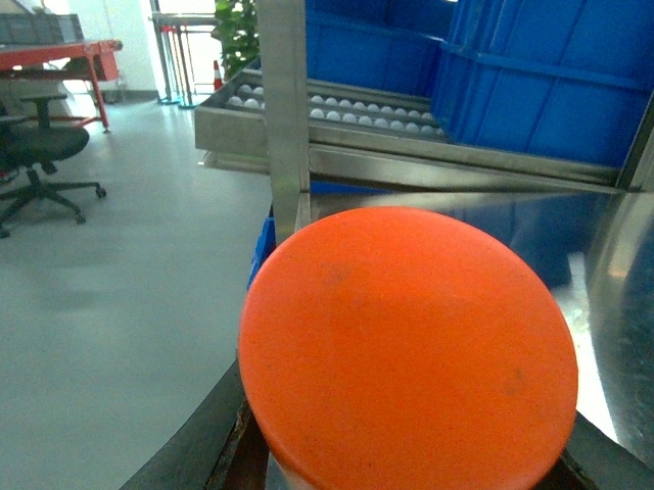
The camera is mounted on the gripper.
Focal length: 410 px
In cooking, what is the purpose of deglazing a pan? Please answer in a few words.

To loosen browned bits for flavour

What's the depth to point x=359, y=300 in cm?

6.4cm.

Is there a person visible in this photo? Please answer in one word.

No

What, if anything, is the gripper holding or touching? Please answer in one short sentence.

The gripper appears to be holding a smooth, rounded orange object.

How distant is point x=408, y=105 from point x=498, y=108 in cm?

40.2cm.

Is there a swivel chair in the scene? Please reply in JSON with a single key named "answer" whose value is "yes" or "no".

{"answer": "yes"}

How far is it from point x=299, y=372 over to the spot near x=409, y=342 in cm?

1.7cm.

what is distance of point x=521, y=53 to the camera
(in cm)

69.6cm.

